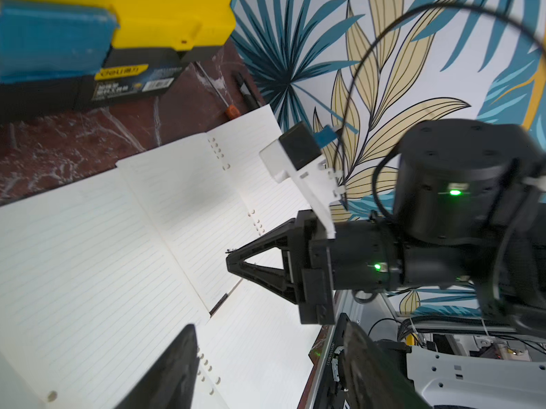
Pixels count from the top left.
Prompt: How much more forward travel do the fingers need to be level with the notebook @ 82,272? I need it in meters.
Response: 0.112 m

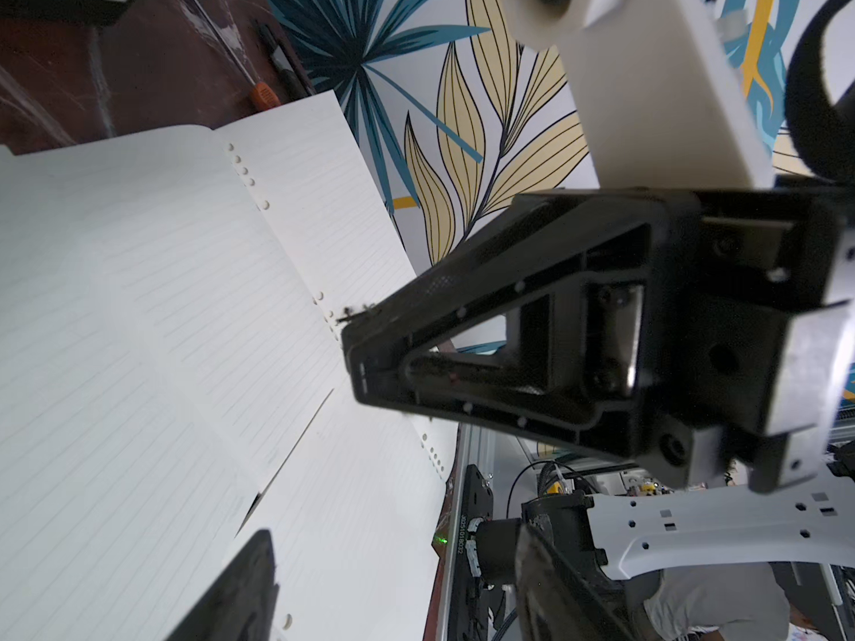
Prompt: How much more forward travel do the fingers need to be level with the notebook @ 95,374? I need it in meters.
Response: 0.096 m

